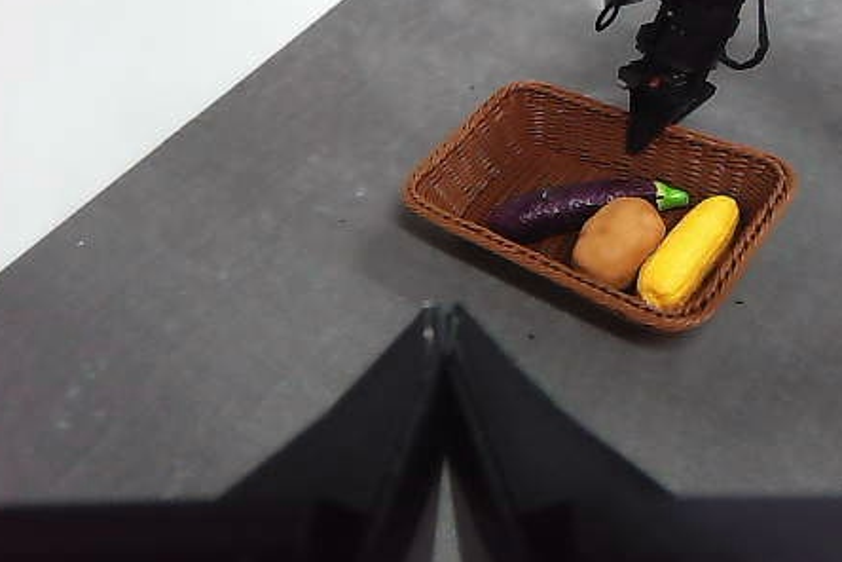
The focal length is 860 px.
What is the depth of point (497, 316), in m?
0.703
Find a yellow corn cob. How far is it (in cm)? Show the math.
Position in the image: (689, 253)
Opposite edges: (667, 233), (711, 269)
Size in the image = √((711 − 667)² + (269 − 233)²) = 57 px
Actual size ≈ 4.2 cm
Distance from the camera = focal length × actual size ÷ size in the image = 860 × 4.2 ÷ 57 = 63.4 cm
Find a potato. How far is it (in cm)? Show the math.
Position in the image: (619, 243)
Opposite edges: (588, 218), (645, 259)
Size in the image = √((645 − 588)² + (259 − 218)²) = 70 px
Actual size ≈ 5.6 cm
Distance from the camera = focal length × actual size ÷ size in the image = 860 × 5.6 ÷ 70 = 68.8 cm
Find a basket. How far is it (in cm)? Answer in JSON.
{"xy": [457, 217], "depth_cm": 74.6}
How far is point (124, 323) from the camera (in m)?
0.788
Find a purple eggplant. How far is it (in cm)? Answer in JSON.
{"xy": [566, 207], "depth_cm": 72.5}
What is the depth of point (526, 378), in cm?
10.3
